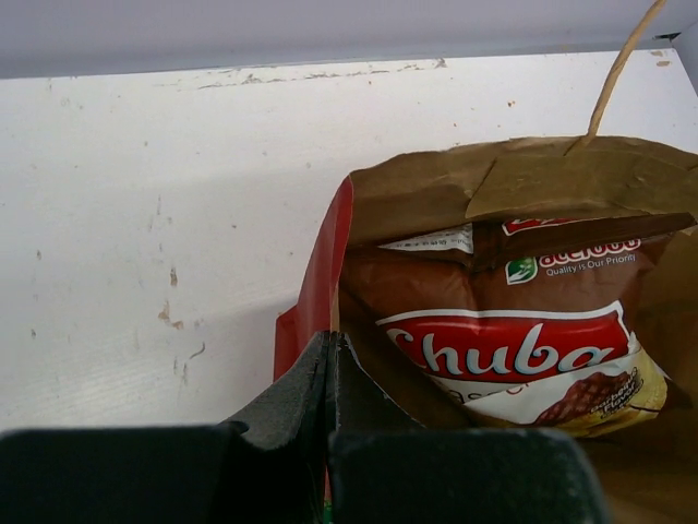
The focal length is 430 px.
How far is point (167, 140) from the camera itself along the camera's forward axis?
386mm

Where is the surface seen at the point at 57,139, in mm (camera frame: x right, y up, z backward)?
(-255, 108, -358)

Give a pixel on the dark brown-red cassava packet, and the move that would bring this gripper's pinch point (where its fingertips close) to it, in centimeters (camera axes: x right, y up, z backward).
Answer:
(502,350), offset (8.5, -2.0, -7.5)

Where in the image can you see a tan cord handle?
(614, 75)

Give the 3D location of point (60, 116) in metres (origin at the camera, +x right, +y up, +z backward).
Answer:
(-0.256, 0.129, -0.363)

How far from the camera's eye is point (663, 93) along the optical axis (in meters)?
0.628

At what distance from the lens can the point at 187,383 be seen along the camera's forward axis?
343mm

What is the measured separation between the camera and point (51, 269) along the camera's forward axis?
1.094 ft

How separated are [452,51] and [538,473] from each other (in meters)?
0.579

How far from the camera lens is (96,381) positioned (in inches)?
12.76

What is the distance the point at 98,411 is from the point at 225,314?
0.383 feet

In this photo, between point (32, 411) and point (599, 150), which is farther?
point (32, 411)

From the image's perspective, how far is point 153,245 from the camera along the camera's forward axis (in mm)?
361

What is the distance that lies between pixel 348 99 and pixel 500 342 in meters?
0.330

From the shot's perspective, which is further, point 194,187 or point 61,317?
point 194,187

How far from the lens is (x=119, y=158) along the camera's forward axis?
36.9 cm

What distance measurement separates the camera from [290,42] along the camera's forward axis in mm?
441

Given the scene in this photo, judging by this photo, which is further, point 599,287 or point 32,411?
point 32,411

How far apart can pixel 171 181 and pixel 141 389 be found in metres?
0.178
